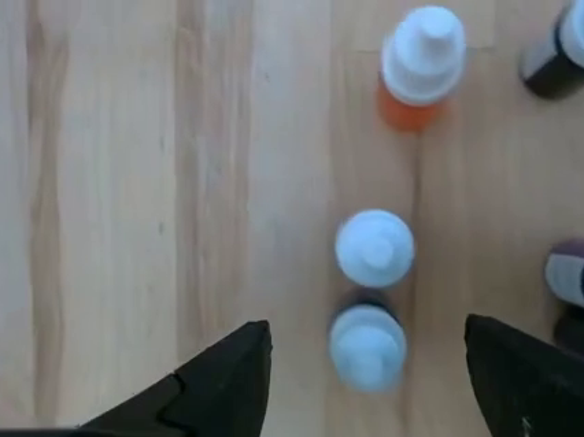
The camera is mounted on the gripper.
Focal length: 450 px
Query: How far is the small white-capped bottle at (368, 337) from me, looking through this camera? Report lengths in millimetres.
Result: 92 mm
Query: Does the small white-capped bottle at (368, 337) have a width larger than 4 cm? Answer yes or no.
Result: no
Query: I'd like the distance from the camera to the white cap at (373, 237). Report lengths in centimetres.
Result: 9 cm
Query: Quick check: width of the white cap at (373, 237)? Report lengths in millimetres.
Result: 17 mm
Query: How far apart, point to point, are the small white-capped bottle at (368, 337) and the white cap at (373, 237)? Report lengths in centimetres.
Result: 2 cm
